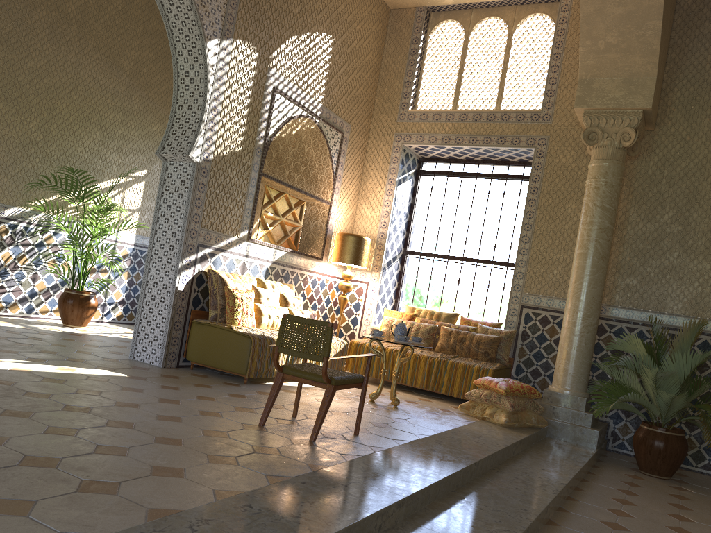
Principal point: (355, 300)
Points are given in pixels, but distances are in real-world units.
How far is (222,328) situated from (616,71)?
7617mm

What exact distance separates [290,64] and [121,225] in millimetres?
6073

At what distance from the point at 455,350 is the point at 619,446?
10.7 ft

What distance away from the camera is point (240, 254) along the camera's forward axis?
10361 mm

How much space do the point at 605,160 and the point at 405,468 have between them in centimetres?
711

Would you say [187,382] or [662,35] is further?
[662,35]

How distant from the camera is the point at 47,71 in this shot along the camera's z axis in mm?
12230

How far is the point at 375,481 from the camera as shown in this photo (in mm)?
5127

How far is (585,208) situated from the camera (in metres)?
10.5

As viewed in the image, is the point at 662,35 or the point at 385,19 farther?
the point at 385,19

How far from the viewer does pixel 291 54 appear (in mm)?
10770

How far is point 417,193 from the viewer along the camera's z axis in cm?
1402

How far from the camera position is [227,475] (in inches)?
181

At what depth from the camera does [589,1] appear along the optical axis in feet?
31.6

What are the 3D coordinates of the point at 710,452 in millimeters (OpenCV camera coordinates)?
(5825, 2483, 10083)

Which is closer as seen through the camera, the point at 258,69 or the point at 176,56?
the point at 176,56

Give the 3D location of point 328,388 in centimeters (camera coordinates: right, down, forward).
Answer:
(-28, 91, 633)

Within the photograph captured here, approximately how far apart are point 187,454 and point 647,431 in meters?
7.15

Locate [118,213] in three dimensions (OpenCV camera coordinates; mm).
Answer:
(-5340, -1970, 13845)

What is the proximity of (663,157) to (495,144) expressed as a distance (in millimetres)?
3048

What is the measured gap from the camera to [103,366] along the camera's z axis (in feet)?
27.6

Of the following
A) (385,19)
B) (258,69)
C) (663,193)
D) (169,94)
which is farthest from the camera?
(169,94)

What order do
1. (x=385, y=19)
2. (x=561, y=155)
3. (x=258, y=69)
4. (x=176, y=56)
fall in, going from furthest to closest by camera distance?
(x=385, y=19)
(x=561, y=155)
(x=258, y=69)
(x=176, y=56)
